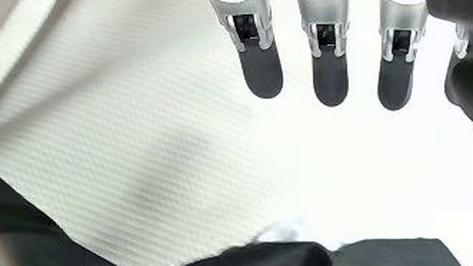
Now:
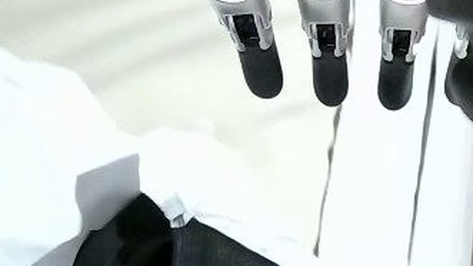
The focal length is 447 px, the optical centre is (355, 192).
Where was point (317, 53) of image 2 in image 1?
on the gripper
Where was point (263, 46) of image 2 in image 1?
on the gripper
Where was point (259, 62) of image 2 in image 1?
on the gripper
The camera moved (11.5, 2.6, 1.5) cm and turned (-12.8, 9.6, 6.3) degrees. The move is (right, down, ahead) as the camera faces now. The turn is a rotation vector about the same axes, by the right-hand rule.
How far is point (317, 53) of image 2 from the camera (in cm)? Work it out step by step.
Same point in image 1: it moves with the camera, so can't triangulate
Estimated depth: about 17.7 cm
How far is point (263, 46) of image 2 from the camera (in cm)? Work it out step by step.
Same point in image 1: it moves with the camera, so can't triangulate
Estimated depth: about 16.9 cm
